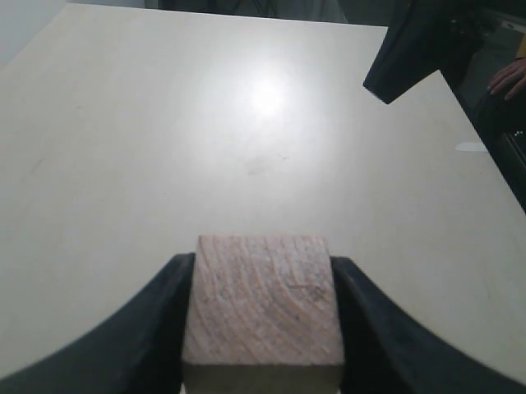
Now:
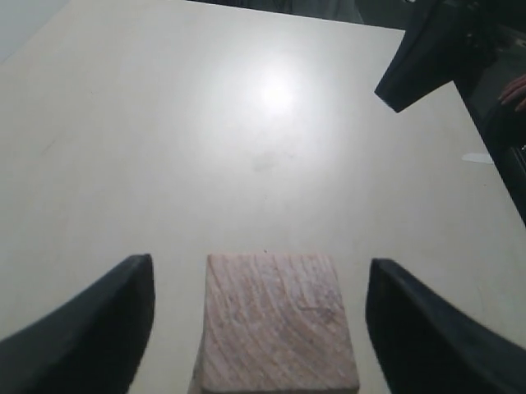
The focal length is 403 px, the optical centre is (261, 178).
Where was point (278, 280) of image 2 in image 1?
[268, 259]
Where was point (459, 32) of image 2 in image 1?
[441, 17]
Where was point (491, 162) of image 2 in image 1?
[484, 150]
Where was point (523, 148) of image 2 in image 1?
[516, 134]
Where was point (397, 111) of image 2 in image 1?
[387, 102]
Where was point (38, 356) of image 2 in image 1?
on the gripper
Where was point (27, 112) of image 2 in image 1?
[18, 128]
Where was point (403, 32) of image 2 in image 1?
[386, 28]
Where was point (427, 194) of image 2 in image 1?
[423, 187]
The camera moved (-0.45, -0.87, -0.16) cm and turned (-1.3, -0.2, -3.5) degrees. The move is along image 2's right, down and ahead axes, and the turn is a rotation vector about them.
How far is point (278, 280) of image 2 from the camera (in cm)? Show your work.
Same point in image 1: (268, 259)
Lens distortion: small
Without the rotation = (268, 259) rotated by (1.3, 0.2, 3.5) degrees = (265, 250)
Shift in y = 250 − 280 = -30 px
Pixels from centre = 250 − 178 = 72 px
Depth = (focal length × move down − pixels from centre × move ahead) / shift = (403 × (-0.87) − 72 × (-0.16)) / (-30) = (-350.61 − (-11.52)) / (-30) = -339.09 / (-30) = 11.3 cm
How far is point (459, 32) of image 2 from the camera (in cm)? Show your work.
Same point in image 1: (441, 17)
Lens distortion: small
Without the rotation = (441, 17) rotated by (1.3, 0.2, 3.5) degrees = (454, 18)
Shift in y = 18 − 32 = -14 px
Pixels from centre = 18 − 178 = -160 px
Depth = (focal length × move down − pixels from centre × move ahead) / shift = (403 × (-0.87) − (-160) × (-0.16)) / (-14) = (-350.61 − 25.6) / (-14) = -376.21 / (-14) = 26.9 cm
